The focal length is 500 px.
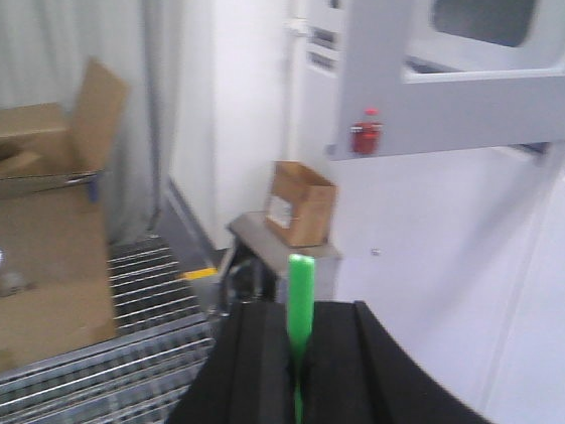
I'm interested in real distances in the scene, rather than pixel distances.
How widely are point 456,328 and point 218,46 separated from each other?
1.10 meters

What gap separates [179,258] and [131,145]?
50.8 cm

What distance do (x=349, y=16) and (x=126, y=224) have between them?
139.9 centimetres

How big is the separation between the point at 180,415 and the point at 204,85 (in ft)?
5.56

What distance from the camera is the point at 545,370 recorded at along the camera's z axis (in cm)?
86.3

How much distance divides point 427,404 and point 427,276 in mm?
1103

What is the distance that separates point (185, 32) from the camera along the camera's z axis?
5.587 ft

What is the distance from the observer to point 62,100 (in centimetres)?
162.9

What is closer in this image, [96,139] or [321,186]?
[96,139]

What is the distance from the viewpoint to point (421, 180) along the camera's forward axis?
1.09 metres

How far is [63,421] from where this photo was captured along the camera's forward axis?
1209 millimetres

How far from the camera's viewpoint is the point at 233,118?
5.643 feet

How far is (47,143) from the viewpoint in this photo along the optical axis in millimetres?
1463

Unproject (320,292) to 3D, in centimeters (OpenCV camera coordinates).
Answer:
(11.7, 24.7, 152.0)

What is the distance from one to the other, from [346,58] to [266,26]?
44.81 inches

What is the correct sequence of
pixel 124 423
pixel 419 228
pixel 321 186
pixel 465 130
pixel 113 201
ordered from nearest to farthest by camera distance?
pixel 465 130, pixel 419 228, pixel 124 423, pixel 321 186, pixel 113 201

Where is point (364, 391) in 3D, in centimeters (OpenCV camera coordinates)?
(1.4, 3.1, 8.7)

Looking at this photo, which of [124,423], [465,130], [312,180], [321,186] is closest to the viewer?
[465,130]

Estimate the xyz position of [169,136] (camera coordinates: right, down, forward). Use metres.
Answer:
(-0.389, -0.262, 1.733)

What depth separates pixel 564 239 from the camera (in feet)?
2.56

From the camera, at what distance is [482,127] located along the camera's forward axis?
677 mm

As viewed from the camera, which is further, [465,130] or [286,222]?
[286,222]

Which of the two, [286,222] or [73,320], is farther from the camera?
[286,222]
